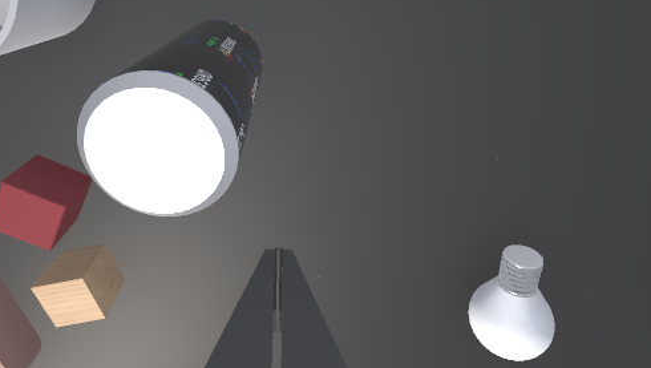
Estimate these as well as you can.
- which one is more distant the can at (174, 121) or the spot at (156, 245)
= spot at (156, 245)
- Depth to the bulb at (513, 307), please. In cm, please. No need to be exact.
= 30
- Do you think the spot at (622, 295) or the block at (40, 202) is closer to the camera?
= block at (40, 202)
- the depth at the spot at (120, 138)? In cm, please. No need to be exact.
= 12
